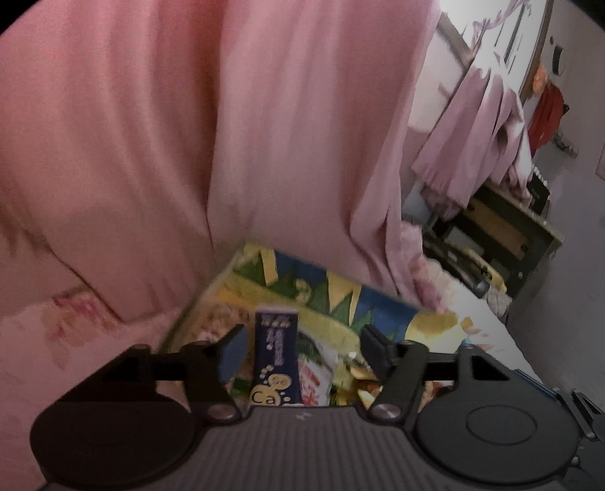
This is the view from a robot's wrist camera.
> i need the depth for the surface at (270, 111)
31.2 cm.
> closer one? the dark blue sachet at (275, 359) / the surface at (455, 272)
The dark blue sachet at (275, 359).
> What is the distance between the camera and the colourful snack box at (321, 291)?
38.3 cm.
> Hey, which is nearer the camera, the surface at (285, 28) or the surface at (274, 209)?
The surface at (285, 28).
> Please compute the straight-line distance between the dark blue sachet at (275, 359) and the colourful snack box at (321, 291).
17.7 cm.
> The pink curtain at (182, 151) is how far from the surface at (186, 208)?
7.4 cm.
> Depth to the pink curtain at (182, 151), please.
28.5 cm.
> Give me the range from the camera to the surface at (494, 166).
62.7 cm.
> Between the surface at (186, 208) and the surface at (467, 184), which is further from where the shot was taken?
The surface at (467, 184).
